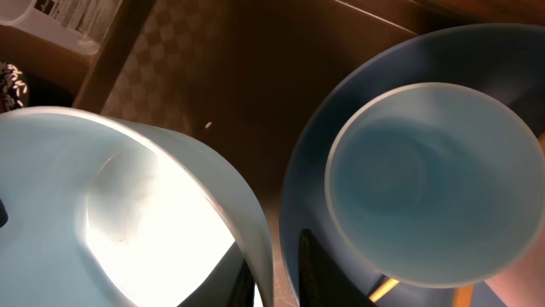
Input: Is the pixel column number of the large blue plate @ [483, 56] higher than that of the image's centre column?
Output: yes
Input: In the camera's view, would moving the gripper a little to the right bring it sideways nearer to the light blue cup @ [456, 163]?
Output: yes
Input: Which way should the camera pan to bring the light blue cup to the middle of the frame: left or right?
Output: right
